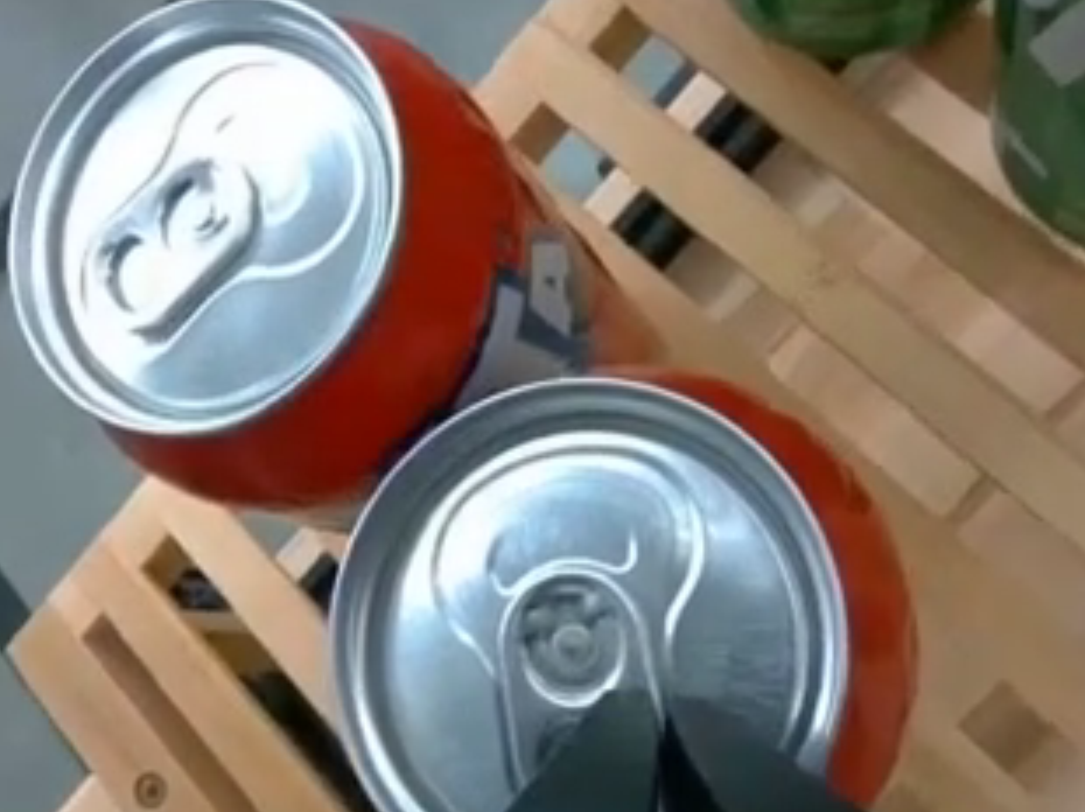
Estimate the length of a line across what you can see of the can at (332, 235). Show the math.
Real size ≈ 5.7 cm
Edges: (100, 418), (480, 120)
Size in the image = √((480 - 100)² + (418 - 120)²) = 483 px
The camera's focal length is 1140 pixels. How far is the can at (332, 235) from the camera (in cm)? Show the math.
Depth = focal length · real size / size in the image = 1140 · 5.7 / 483 = 13.5 cm
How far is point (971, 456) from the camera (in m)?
0.217
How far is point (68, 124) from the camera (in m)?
0.137
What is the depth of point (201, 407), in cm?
12.8
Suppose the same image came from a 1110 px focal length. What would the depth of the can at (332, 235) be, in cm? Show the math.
Depth = focal length · real size / size in the image = 1110 · 5.7 / 483 = 13.1 cm
